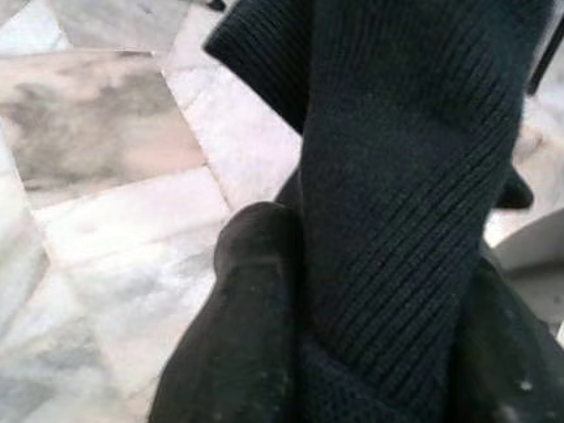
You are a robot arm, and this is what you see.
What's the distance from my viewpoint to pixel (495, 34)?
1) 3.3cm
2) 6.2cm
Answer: 2
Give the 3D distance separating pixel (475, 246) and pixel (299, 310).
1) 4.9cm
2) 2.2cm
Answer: 2
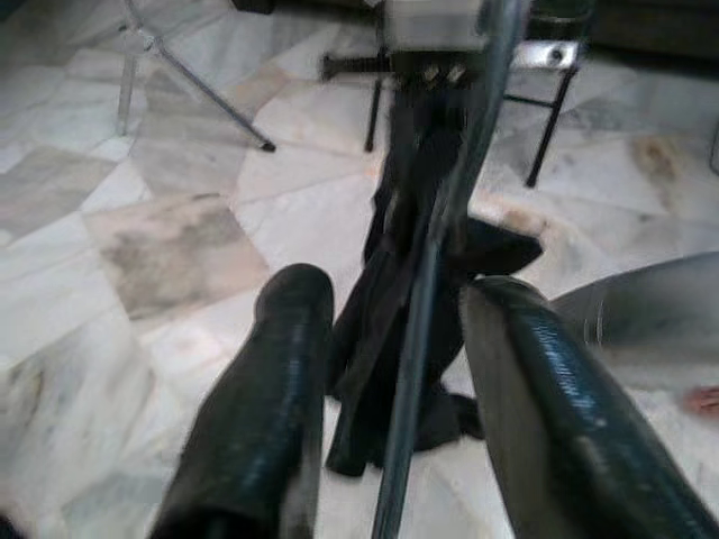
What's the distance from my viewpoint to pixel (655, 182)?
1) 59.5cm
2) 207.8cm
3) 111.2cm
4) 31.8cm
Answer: 3
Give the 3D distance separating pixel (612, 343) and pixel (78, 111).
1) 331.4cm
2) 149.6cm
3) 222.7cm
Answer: 2
